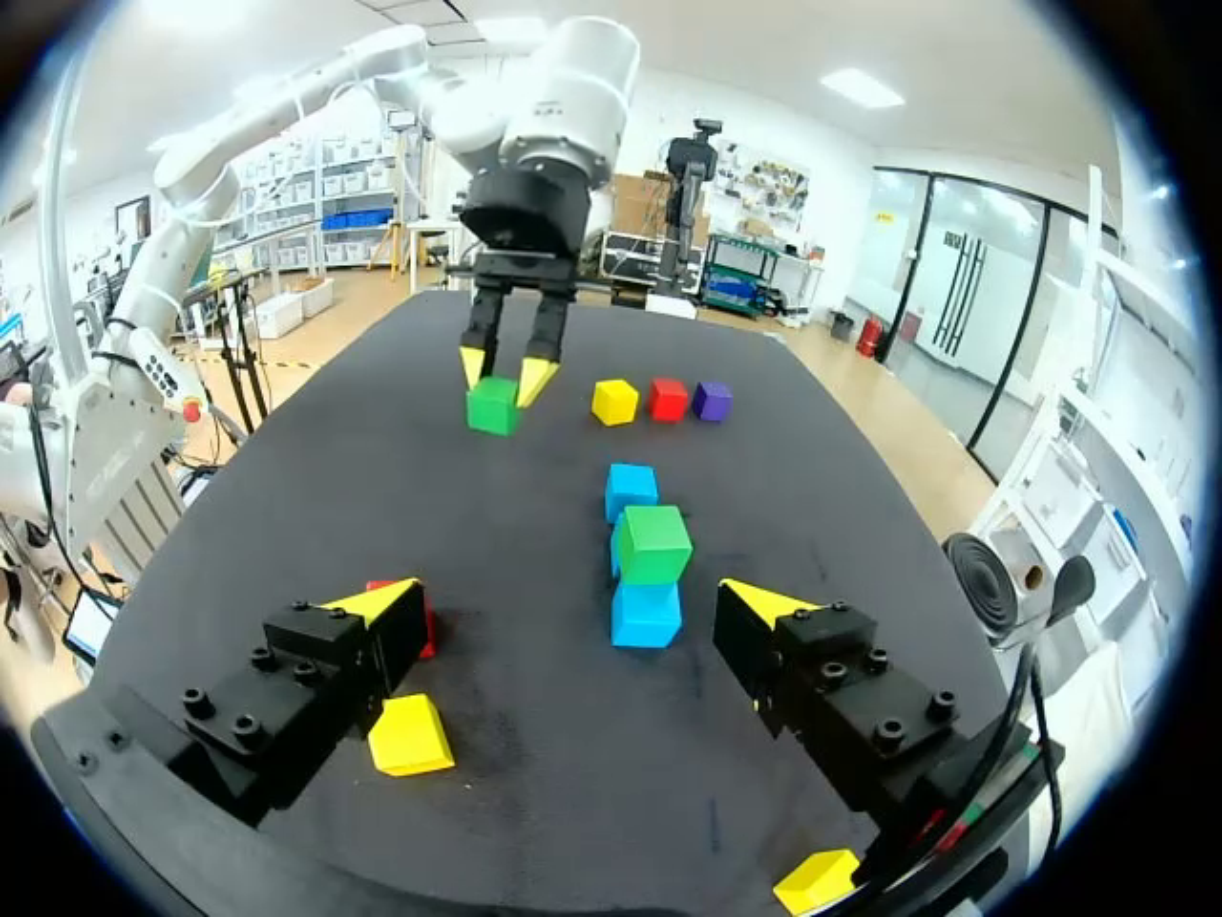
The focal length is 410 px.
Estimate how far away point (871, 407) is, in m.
2.47
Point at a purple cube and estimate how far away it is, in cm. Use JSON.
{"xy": [715, 400], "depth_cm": 39.2}
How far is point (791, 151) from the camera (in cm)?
309.1
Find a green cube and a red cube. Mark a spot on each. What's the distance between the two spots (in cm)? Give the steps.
Green cube: pixel (655, 545), depth ~ 18.3 cm
Red cube: pixel (669, 396), depth ~ 37.8 cm
Difference across the image ~ 10.5 cm
Depth difference = 37.8 - 18.3 = 19.5 cm
Distance = sqrt(difference across the image**2 + depth difference**2) = sqrt(10.5**2 + 19.5**2) = 22.1 cm
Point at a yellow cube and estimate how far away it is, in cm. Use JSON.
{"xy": [409, 744], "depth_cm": 11.3}
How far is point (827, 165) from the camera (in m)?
3.09
